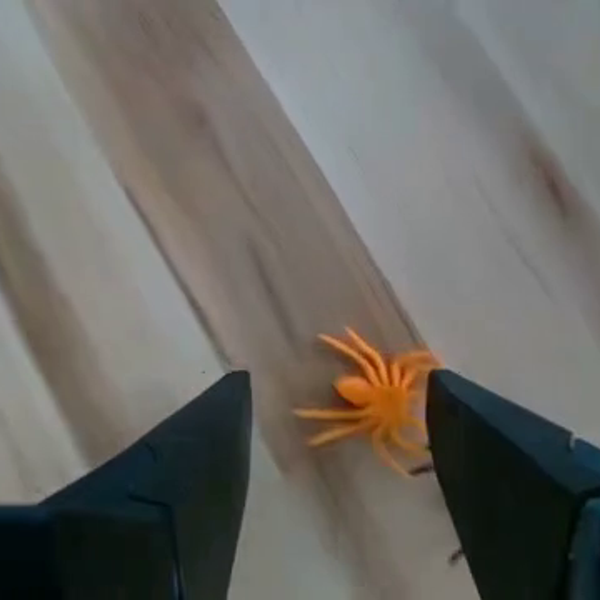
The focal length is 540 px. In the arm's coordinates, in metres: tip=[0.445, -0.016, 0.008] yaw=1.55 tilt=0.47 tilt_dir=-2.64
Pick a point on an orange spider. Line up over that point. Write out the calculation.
Orange spider: pixel (372, 405)
Spot straight below the gripper: (356, 386)
Offset right in the image: about 0.003 m
Offset up in the image: about -0.004 m
Image right, in the arm's axes = (cos(yaw), sin(yaw)) = (cos(1.55), sin(1.55)) = (0.021, 1.000)
Image up, in the arm's axes = (-sin(yaw), cos(yaw)) = (-1.000, 0.021)
Move = offset right * image right + offset up * image up = 0.003 * (0.021, 1.000) + (-0.004) * (-1.000, 0.021) = (0.004, 0.003) m
New position = tip + move = (0.445, -0.016) + (0.004, 0.003) = (0.449, -0.013) m
Length of the move = sqrt(0.004^2 + 0.003^2) = 0.005 m
Lined up before the move (within 0.02 m)? 0.005 < 0.02, so yes
